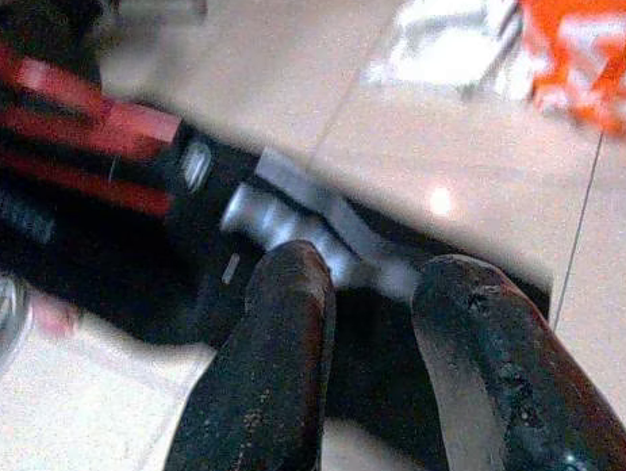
How much larger is the depth of point (460, 79) than that of point (582, 163)? -> roughly 6.7in
Is it the case that point (73, 464) is closer to the camera than point (596, 255)? Answer yes or no. -> no
Of the two, point (379, 53) and point (119, 420), which one is farther back? -> point (379, 53)
Is it more than 17in from the camera to point (436, 191)? Answer yes or no. -> yes
